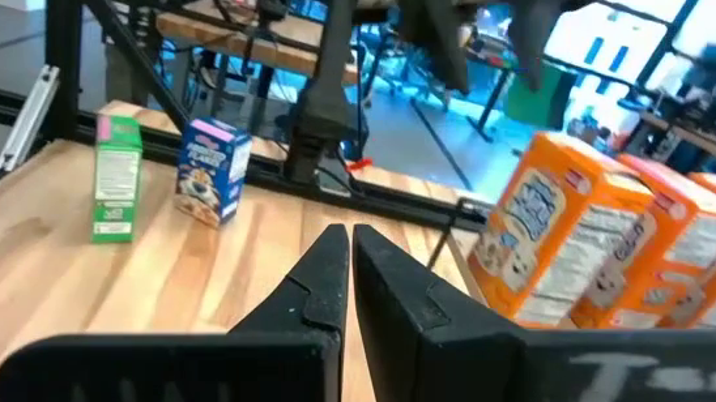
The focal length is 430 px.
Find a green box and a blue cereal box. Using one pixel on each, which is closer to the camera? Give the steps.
Green box: at (115, 172), depth ≈ 42.6 cm
Blue cereal box: at (213, 157), depth ≈ 50.7 cm
Depths: 42.6 < 50.7
Answer: green box
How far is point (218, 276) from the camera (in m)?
0.470
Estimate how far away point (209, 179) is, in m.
0.520
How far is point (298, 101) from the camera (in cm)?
62.3
